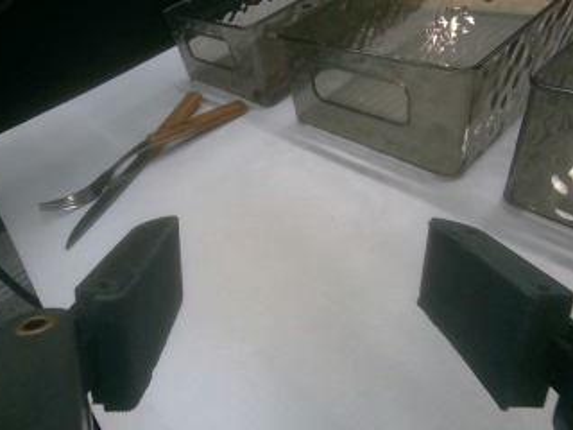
Is pixel column 149, row 169 further away from the camera than pixel column 346, row 215? -> Yep
Need depth of the fork @ column 79, row 194 from the camera. (Unit: mm) -> Depth: 326 mm.
Would you say the knife @ column 97, row 215 or pixel column 514, row 232 is farther from the camera? -> The knife @ column 97, row 215 sits farther back.
Has pixel column 369, row 22 got more than 180 mm of space between it and the camera? -> Yep
How far off is pixel column 203, row 323 from whoever took this picture? (Unit: mm) -> About 215 mm.
please estimate depth for pixel column 312, row 283
(Unit: mm) -> The depth is 221 mm.
